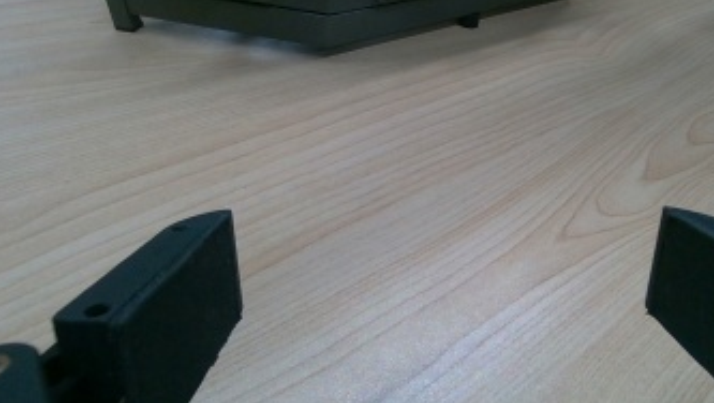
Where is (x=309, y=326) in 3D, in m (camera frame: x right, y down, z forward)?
(-0.017, 0.045, 0.169)

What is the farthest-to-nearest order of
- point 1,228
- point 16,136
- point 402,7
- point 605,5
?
point 605,5
point 402,7
point 16,136
point 1,228

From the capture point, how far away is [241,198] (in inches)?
8.45

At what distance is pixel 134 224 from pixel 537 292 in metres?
0.168

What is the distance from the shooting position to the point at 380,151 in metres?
0.245

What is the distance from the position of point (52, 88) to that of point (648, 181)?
330 mm

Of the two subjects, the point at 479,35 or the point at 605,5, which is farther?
the point at 605,5

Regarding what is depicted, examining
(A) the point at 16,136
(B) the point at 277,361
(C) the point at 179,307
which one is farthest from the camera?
(A) the point at 16,136

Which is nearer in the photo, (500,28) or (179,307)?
(179,307)

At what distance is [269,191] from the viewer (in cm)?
21.9

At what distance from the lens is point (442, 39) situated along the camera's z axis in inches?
13.64

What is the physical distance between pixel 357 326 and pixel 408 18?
0.235 m

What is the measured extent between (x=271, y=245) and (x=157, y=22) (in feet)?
0.744

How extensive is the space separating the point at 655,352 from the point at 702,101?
0.742 ft

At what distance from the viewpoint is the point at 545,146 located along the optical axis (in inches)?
10.08

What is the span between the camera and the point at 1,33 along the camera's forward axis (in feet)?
1.014

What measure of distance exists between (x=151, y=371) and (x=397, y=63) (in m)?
0.280

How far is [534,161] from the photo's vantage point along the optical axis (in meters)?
0.246

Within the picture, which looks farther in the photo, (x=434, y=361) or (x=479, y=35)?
(x=479, y=35)

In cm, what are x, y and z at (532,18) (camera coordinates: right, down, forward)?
(15.0, -15.6, 38.5)

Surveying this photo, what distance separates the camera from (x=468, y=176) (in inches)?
9.19

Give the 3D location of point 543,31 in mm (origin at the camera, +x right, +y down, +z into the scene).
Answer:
(152, -139, 368)

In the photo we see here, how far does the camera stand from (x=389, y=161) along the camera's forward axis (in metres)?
0.240
